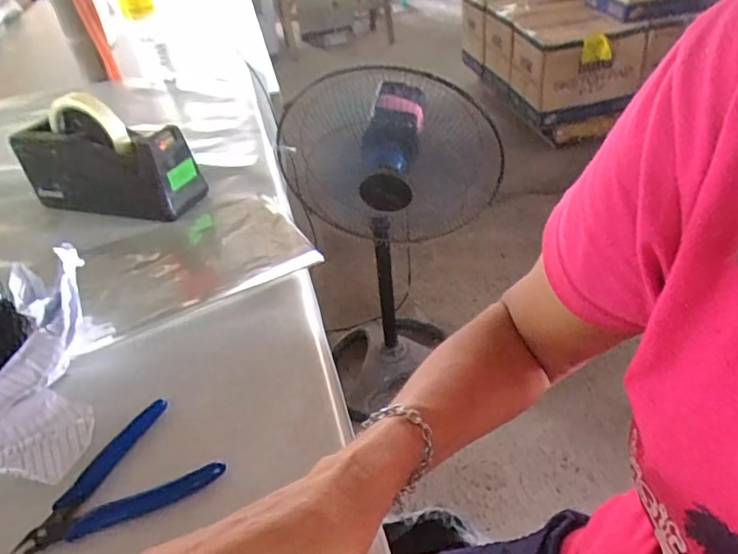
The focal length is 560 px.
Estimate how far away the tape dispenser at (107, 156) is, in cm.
66.0
